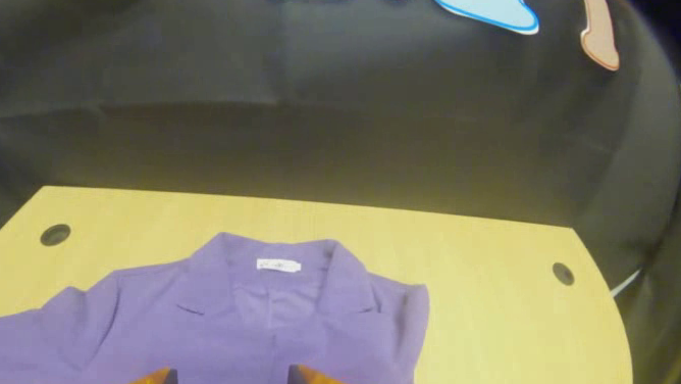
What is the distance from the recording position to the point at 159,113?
43.1cm

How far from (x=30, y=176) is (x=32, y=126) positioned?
146 mm

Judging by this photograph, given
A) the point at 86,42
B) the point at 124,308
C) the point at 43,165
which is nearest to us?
the point at 124,308

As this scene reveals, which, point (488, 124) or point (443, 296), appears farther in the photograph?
point (488, 124)

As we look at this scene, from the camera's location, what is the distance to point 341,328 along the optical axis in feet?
1.00

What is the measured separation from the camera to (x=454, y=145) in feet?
1.61

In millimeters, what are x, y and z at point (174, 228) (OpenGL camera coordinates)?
(-240, -58, -432)

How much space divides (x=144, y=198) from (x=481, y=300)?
22.22 inches

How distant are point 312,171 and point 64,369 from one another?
450 mm

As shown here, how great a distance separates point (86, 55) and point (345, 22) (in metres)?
0.39

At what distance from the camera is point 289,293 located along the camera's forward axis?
1.174 ft

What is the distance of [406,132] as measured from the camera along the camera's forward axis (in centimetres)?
47.3

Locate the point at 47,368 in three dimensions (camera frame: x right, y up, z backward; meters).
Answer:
(-0.276, -0.199, -0.180)

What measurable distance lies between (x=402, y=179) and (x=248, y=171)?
0.807ft

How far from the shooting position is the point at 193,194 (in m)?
0.52

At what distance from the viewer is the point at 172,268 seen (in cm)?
35.0

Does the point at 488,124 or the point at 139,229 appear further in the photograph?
the point at 488,124

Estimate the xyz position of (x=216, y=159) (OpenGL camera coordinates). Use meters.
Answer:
(-0.190, 0.060, -0.485)

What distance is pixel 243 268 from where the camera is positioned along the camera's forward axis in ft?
1.23

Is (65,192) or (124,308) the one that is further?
(65,192)

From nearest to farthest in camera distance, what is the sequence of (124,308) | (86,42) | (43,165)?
(124,308) < (86,42) < (43,165)

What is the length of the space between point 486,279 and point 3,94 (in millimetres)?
930

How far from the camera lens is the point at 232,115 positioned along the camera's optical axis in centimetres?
44.3
